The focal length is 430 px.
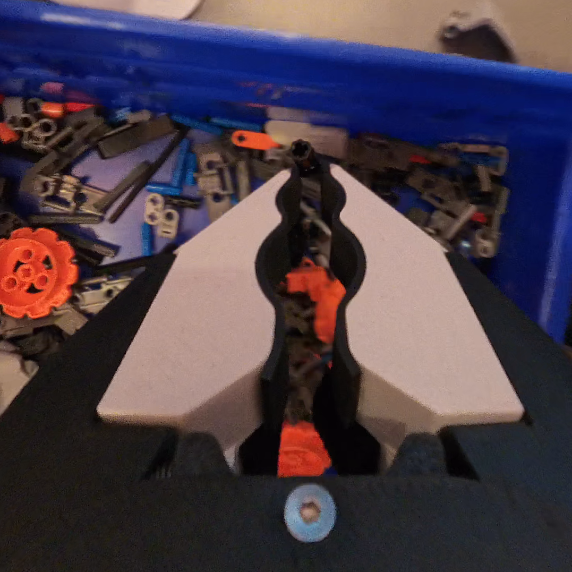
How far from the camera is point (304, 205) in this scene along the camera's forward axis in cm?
19.9

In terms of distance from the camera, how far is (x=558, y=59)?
8.17 inches

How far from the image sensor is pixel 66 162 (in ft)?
0.640

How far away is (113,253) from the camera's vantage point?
0.694 feet

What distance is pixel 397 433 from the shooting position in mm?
72

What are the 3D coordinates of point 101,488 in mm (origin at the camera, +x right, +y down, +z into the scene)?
(-23, 25, 62)

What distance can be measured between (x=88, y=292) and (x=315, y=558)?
187 millimetres

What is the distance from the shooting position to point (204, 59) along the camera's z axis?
11.9 centimetres

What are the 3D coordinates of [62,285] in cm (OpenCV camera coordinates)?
(-9.8, -0.3, 20.0)

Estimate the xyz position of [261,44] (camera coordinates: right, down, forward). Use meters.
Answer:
(-0.006, -0.065, 0.105)

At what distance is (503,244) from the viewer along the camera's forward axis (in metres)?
0.220

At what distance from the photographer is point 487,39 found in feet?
0.654

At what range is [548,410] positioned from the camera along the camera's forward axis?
65 millimetres
